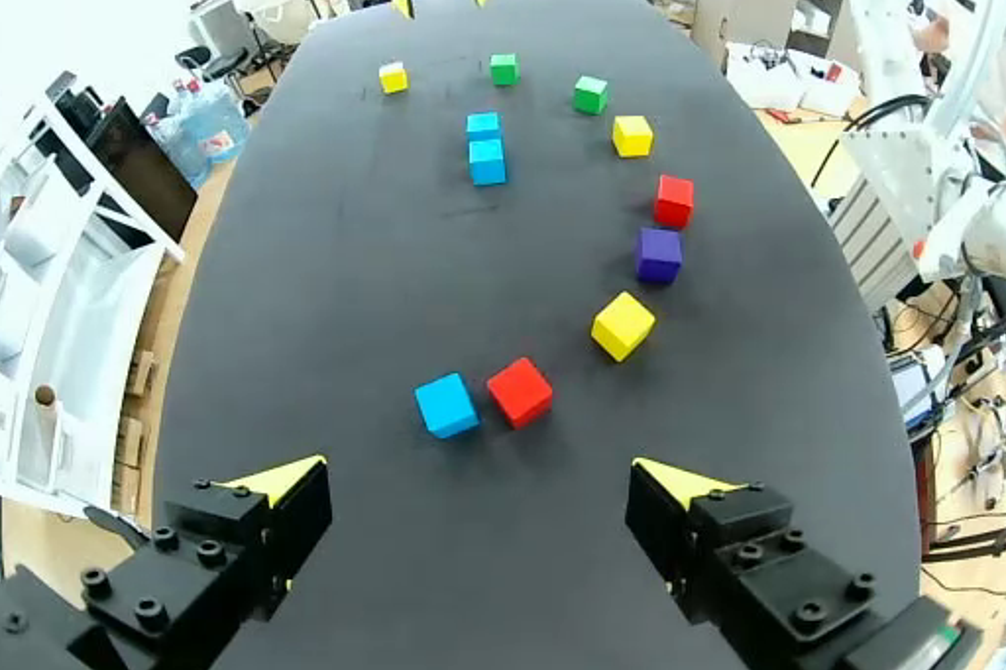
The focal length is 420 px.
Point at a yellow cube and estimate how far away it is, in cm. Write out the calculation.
Pixel: (621, 325)
Edge pixels: (605, 308), (640, 343)
Apparent size = √((640 - 605)² + (343 - 308)²) = 49 px
Real size ≈ 3.3 cm
Distance = focal length × real size / apparent size = 420 × 3.3 / 49 = 28.3 cm
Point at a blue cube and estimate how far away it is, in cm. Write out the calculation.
Pixel: (447, 407)
Edge pixels: (435, 382), (456, 433)
Apparent size = √((456 - 435)² + (433 - 382)²) = 55 px
Real size ≈ 3.5 cm
Distance = focal length × real size / apparent size = 420 × 3.5 / 55 = 26.7 cm
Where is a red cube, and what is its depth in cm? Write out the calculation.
Pixel: (521, 388)
Edge pixels: (505, 368), (538, 416)
Apparent size = √((538 - 505)² + (416 - 368)²) = 58 px
Real size ≈ 3.8 cm
Distance = focal length × real size / apparent size = 420 × 3.8 / 58 = 27.5 cm
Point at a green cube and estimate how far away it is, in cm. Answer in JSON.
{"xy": [590, 89], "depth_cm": 38.7}
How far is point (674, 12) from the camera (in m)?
1.952
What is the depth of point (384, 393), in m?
0.293
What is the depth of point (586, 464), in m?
0.251
